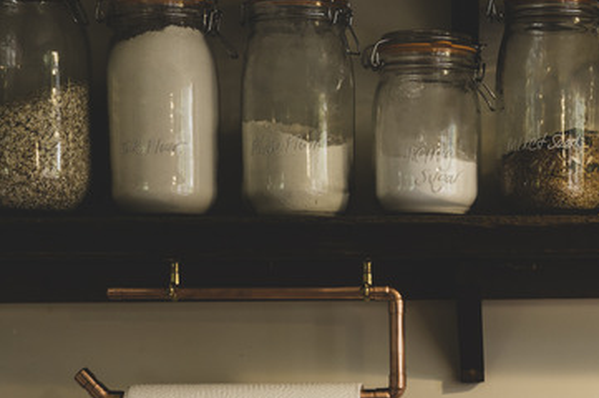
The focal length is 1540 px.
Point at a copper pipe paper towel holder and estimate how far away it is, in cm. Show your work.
Location: (277, 294)
Edges: (75, 377), (400, 324)
Apparent size = √((400 − 75)² + (377 − 324)²) = 329 px
True size ≈ 33.2 cm
Depth = focal length × true size ÷ apparent size = 1540 × 33.2 ÷ 329 = 155.4 cm
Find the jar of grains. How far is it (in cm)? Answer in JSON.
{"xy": [25, 85], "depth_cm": 147.6}
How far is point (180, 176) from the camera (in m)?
1.476
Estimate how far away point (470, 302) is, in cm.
161.7
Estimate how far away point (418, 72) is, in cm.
151.9
